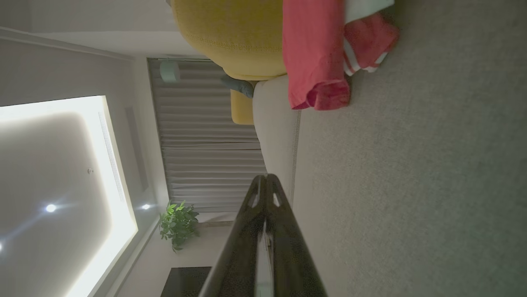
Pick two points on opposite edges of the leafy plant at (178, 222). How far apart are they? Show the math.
Real span ≈ 74.1 cm
Endpoints: (161, 236), (193, 211)
Span in pixels = √((193 − 161)² + (236 − 211)²) = 41 px
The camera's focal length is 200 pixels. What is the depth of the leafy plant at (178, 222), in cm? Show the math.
Depth = focal length × real span / span in pixels = 200 × 74.1 / 41 = 361.5 cm
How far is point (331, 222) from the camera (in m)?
0.250
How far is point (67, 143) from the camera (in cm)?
234.5
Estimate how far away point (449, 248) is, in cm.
11.4
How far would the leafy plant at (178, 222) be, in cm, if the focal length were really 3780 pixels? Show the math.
Depth = focal length × real span / span in pixels = 3780 × 74.1 / 41 = 6831.7 cm
